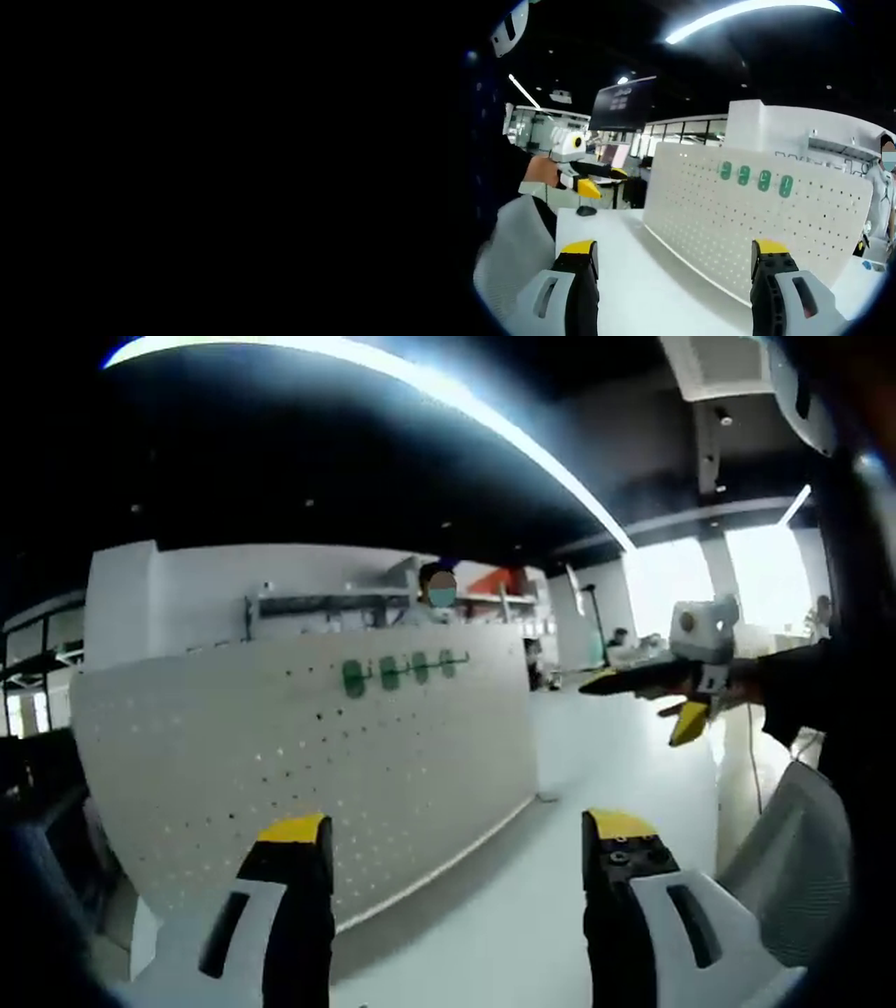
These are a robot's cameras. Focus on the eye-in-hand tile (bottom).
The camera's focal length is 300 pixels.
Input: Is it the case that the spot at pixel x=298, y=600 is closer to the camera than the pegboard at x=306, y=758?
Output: No.
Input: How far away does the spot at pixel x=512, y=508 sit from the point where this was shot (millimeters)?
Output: It's 3210 millimeters away.
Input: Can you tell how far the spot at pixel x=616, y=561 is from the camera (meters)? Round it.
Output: Maybe 4.52 meters.
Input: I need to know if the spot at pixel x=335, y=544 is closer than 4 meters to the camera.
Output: Yes.
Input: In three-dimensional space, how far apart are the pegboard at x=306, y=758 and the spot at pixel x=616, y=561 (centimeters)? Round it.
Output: The distance is about 571 centimeters.
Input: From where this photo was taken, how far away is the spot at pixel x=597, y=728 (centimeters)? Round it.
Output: It's roughly 95 centimeters from the lens.
